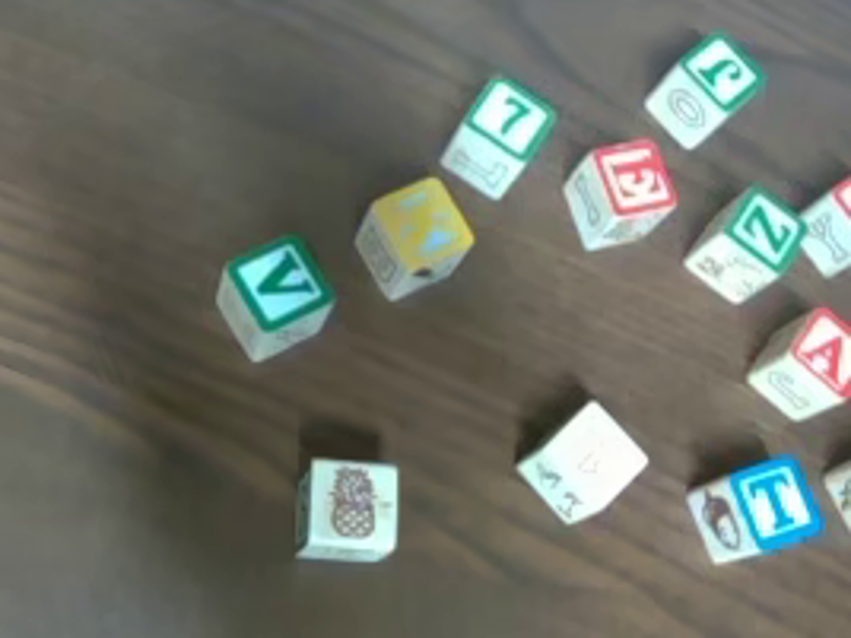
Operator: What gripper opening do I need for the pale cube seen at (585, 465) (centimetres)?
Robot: 3.9 cm.
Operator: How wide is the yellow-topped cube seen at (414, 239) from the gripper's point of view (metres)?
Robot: 0.041 m.
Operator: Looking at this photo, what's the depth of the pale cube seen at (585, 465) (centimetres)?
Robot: 37.1 cm.
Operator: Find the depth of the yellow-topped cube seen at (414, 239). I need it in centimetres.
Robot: 38.2 cm.
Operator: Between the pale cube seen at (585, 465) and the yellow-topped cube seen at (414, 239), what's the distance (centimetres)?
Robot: 10.4 cm.
